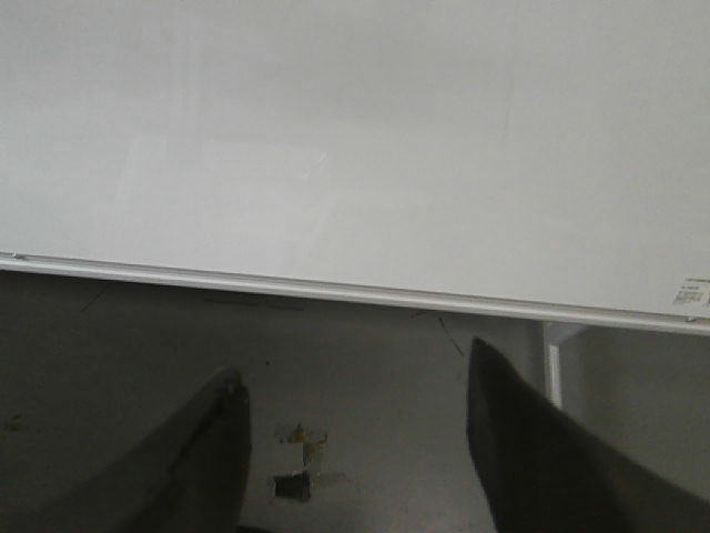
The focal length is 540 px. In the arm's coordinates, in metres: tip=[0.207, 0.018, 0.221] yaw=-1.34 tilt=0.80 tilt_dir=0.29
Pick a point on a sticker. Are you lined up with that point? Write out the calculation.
Sticker: at (690, 295)
Where the gripper would land, going straight down: (394, 493)
Offset right in the image ≈ 0.220 m
Offset up in the image ≈ 0.111 m
Image right, in the arm's axes = (cos(yaw), sin(yaw)) = (cos(-1.34), sin(-1.34)) = (0.229, -0.973)
Image up, in the arm's axes = (-sin(yaw), cos(yaw)) = (0.973, 0.229)
Move = offset right × image right + offset up × image up = 0.220 × (0.229, -0.973) + 0.111 × (0.973, 0.229) = (0.158, -0.189) m
New position = tip + move = (0.207, 0.018) + (0.158, -0.189) = (0.365, -0.171) m
Length of the move = √(0.158² + (-0.189)²) = 0.246 m
Lined up (within 0.02 m)? 0.246 ≥ 0.02, so no
